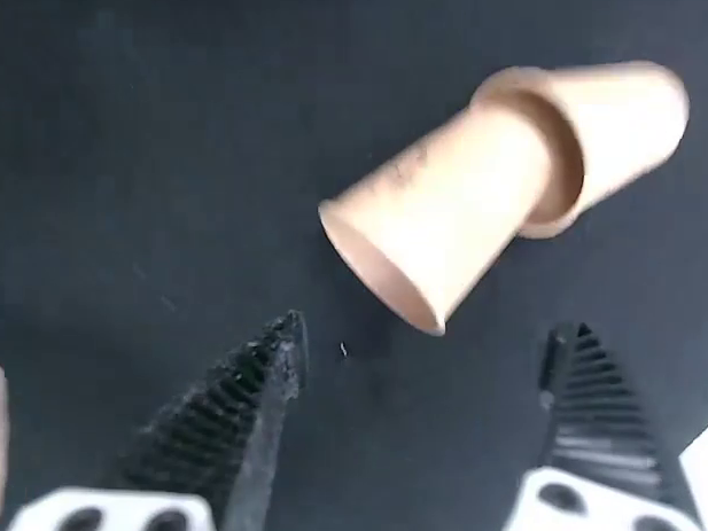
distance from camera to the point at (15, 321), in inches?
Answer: 8.7 in.
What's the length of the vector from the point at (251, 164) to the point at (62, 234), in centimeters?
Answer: 8.5 cm.
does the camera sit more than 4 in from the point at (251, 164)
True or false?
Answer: True.
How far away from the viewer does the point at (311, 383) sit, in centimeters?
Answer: 29.4 cm.
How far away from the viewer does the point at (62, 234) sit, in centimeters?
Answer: 21.7 cm.
